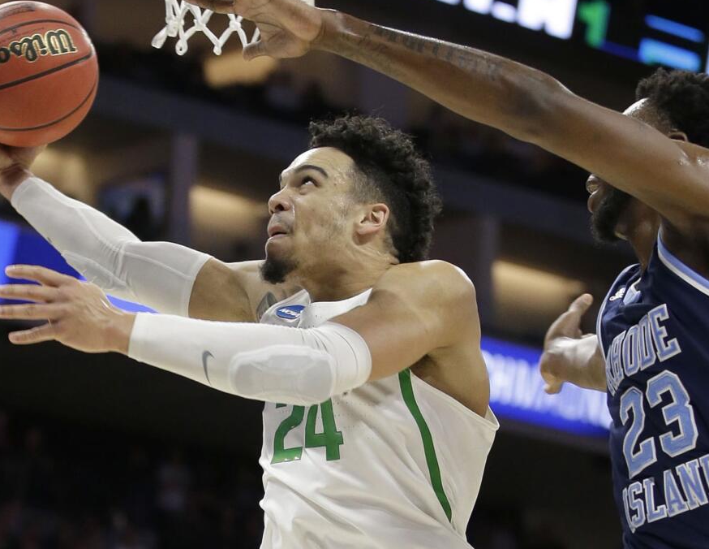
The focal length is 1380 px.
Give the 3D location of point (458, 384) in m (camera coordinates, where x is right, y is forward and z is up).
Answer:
(0.28, 3.70, -0.29)

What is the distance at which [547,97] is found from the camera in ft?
10.4

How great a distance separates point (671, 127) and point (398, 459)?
1133mm

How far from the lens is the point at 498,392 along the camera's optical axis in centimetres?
1498

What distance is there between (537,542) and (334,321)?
49.9 feet

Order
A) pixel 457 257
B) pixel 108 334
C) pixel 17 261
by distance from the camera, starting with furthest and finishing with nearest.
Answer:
pixel 457 257
pixel 17 261
pixel 108 334

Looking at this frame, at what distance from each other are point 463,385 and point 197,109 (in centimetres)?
1284

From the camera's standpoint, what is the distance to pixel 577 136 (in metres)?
3.14

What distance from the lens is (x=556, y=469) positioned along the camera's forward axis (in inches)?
695

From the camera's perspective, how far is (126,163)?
17032 millimetres

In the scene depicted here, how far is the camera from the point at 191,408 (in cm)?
1588

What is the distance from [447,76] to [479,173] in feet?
49.8

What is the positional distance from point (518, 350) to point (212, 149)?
182 inches

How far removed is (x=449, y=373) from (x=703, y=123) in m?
0.94

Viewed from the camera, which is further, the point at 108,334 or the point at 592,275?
the point at 592,275

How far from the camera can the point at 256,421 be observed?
16.1m

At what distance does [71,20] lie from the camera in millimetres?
4347

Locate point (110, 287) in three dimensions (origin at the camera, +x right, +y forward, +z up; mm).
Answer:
(-741, 4215, -38)

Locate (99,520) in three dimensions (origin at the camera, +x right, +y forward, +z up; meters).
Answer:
(-2.42, 13.23, -2.34)

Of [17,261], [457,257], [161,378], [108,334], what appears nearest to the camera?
[108,334]

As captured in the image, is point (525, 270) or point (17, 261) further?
point (525, 270)

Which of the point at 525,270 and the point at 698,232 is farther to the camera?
the point at 525,270

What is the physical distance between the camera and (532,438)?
15950mm
